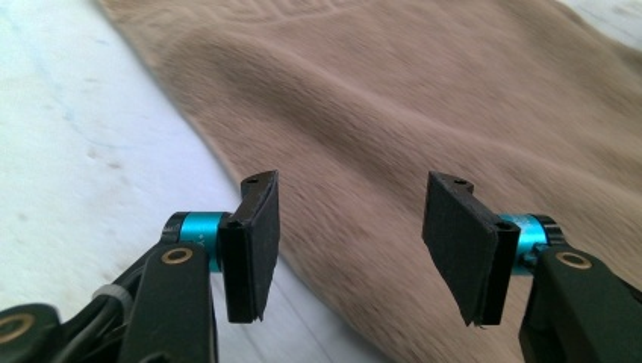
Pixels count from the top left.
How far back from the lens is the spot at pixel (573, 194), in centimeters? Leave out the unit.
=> 18.1
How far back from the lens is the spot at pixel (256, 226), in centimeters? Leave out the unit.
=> 7.7
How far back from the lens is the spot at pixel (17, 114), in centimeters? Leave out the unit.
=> 16.7
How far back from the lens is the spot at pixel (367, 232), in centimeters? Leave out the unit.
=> 15.5
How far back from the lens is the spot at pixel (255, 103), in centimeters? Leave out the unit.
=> 18.9
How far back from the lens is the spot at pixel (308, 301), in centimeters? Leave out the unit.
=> 13.5
